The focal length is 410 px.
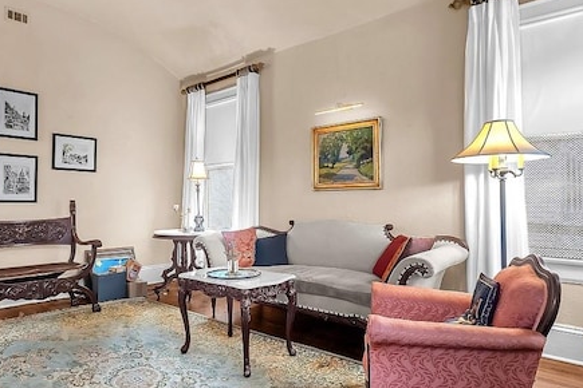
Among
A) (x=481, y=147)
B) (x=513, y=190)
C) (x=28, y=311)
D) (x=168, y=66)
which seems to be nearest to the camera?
(x=481, y=147)

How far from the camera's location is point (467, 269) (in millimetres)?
3512

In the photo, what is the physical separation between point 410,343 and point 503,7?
290cm

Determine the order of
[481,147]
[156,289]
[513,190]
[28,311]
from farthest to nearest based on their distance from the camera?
1. [156,289]
2. [28,311]
3. [513,190]
4. [481,147]

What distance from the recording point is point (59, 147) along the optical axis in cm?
465

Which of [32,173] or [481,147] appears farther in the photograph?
[32,173]

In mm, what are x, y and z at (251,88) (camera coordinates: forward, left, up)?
(5063, 515, 1289)

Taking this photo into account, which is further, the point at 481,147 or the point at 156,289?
the point at 156,289

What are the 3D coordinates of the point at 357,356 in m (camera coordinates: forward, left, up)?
(3.03, -0.48, -1.21)

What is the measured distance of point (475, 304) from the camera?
208cm

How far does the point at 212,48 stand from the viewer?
205 inches

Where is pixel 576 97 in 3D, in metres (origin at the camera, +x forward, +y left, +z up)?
(3.22, -2.05, 0.69)

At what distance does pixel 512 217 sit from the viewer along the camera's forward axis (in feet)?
10.8

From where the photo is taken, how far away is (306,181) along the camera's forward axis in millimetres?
4706

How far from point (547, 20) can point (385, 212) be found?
6.40 feet

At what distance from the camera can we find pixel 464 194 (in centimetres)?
359

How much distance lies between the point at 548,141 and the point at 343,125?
1798mm

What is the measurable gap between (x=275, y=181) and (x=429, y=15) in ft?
7.57

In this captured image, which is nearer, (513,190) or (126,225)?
(513,190)

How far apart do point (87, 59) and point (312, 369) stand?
4.53 m

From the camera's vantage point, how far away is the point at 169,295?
4830 mm

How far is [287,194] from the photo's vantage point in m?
4.86

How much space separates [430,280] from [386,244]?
2.82 ft
